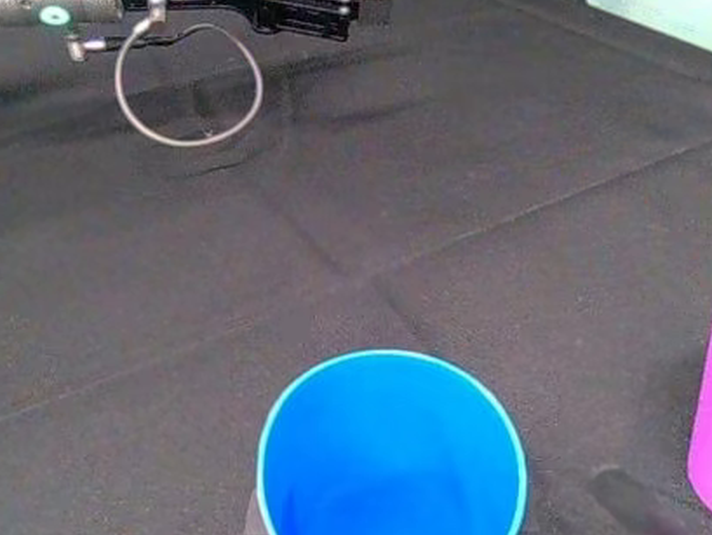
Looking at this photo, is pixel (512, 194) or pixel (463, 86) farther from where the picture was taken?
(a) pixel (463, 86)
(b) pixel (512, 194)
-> a
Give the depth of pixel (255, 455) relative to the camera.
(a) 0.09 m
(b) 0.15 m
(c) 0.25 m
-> c
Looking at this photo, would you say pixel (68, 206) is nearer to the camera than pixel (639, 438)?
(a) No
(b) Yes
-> a
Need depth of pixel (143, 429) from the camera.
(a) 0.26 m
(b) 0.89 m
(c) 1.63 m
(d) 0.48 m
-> a
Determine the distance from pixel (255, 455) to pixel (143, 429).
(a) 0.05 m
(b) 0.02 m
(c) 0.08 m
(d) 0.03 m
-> a
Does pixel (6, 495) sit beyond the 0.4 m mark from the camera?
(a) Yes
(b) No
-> b
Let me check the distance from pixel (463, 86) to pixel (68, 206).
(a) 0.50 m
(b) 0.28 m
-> b
